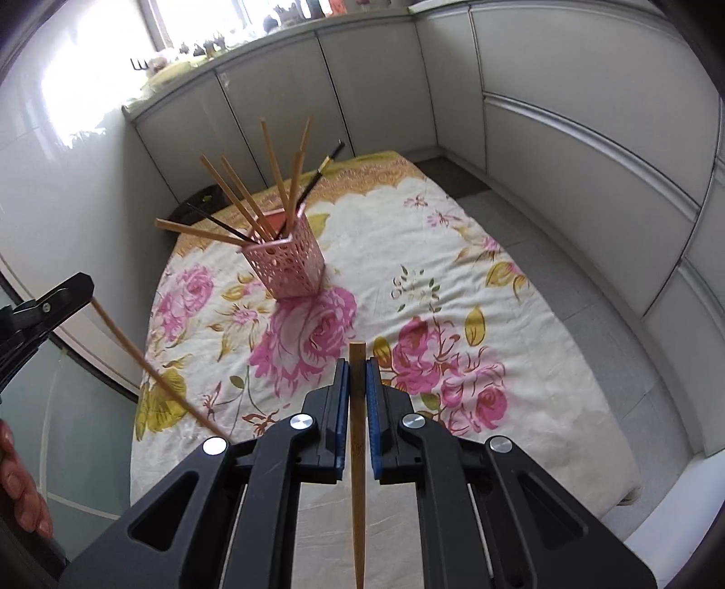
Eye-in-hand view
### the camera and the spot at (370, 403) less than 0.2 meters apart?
yes

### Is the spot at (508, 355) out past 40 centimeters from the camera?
no

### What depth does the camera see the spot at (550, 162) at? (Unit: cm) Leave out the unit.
53.8

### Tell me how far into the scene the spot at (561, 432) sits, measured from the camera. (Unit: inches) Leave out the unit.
7.0

